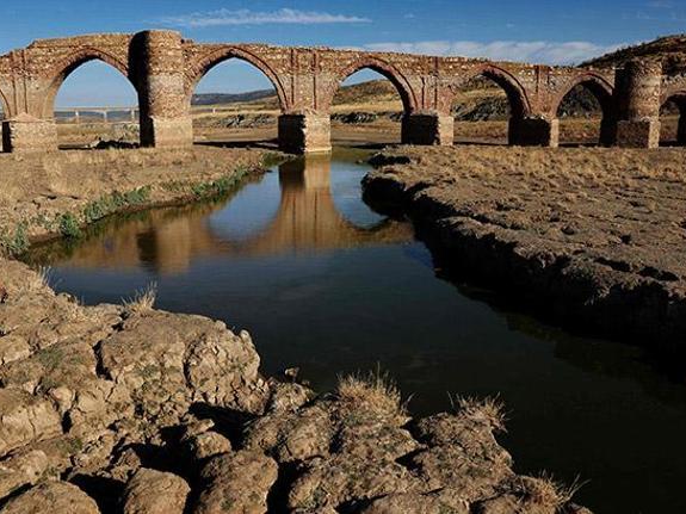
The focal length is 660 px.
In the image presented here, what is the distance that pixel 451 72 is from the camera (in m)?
34.3

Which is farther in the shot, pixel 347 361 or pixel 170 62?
pixel 170 62

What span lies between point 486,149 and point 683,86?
1490 cm

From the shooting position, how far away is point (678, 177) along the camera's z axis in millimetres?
18075

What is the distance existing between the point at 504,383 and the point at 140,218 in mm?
11172

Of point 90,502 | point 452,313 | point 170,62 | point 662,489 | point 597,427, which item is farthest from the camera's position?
point 170,62

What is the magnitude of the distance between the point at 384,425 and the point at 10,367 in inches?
121

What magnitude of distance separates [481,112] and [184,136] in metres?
32.4

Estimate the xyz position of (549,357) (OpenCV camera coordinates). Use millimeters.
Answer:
(2314, 1128, 7656)

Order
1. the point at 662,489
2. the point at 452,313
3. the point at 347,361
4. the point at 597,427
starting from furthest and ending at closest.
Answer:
the point at 452,313 > the point at 347,361 > the point at 597,427 > the point at 662,489

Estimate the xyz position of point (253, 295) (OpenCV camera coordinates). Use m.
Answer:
(-1.32, 0.56, 9.71)

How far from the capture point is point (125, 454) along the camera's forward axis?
4.58m

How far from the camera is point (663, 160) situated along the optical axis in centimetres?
2399

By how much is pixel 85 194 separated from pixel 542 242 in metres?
11.0

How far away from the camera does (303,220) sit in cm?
1596

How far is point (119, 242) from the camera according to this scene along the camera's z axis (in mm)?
13217

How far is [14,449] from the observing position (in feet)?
14.8

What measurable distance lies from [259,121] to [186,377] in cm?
5668

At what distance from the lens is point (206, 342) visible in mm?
6083

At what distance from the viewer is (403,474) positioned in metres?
3.93

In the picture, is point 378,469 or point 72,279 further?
point 72,279

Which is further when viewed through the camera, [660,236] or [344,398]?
[660,236]

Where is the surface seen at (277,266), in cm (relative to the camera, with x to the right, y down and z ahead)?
(-114, 17, 1149)
